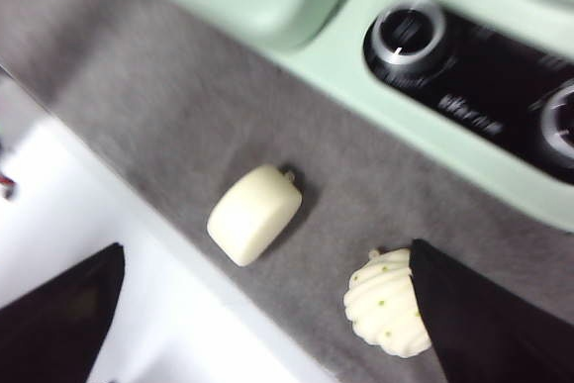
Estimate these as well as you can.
- Is the smooth cream-white oblong bun near 254,214 inside 3 in of the manipulator's finger tips? Reply YES or NO.
- NO.
